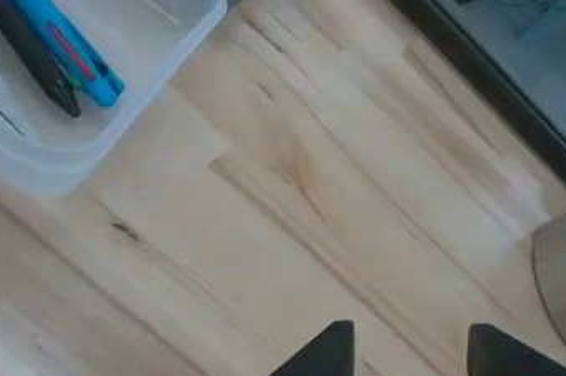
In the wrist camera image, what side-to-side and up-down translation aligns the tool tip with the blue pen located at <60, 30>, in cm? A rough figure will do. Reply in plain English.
Before approaching the blue pen located at <60, 30>, the arm must first move 13 cm left and 6 cm up.
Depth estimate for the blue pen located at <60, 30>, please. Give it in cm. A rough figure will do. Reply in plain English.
The distance between the lens and the blue pen located at <60, 30> is 21 cm.
